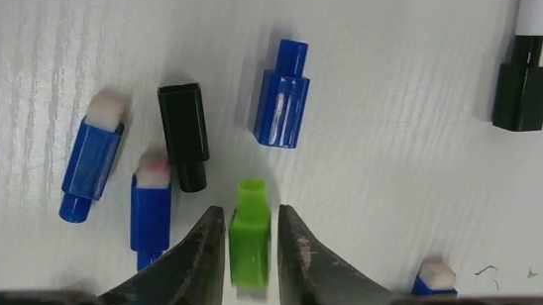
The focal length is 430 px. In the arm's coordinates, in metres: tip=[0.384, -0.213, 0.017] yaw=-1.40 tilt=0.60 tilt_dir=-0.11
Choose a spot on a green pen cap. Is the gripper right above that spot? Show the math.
Green pen cap: pixel (251, 237)
Going straight down, the gripper lands at: (251, 213)
Error right in the picture ≈ -0.002 m
Error up in the picture ≈ -0.001 m
Picture right, in the arm's axes = (cos(yaw), sin(yaw)) = (cos(-1.40), sin(-1.40)) = (0.170, -0.985)
Picture up, in the arm's axes = (-sin(yaw), cos(yaw)) = (0.985, 0.170)
Move = error right × picture right + error up × picture up = -0.002 × (0.170, -0.985) + (-0.001) × (0.985, 0.170) = (-0.001, 0.002) m
New position = tip + move = (0.384, -0.213) + (-0.001, 0.002) = (0.383, -0.211) m
Length of the move = √((-0.001)² + 0.002²) = 0.002 m
Lined up (within 0.02 m)? 0.002 < 0.02, so yes
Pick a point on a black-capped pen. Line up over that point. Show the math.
Black-capped pen: pixel (522, 95)
Going straight down, the gripper lands at: (251, 213)
Error right in the picture ≈ 0.095 m
Error up in the picture ≈ 0.039 m
Picture right, in the arm's axes = (cos(yaw), sin(yaw)) = (cos(-1.40), sin(-1.40)) = (0.170, -0.985)
Picture up, in the arm's axes = (-sin(yaw), cos(yaw)) = (0.985, 0.170)
Move = error right × picture right + error up × picture up = 0.095 × (0.170, -0.985) + 0.039 × (0.985, 0.170) = (0.055, -0.087) m
New position = tip + move = (0.384, -0.213) + (0.055, -0.087) = (0.439, -0.300) m
Length of the move = √(0.055² + (-0.087)²) = 0.103 m
Lined up to begin with (within 0.02 m)? 0.103 ≥ 0.02, so no
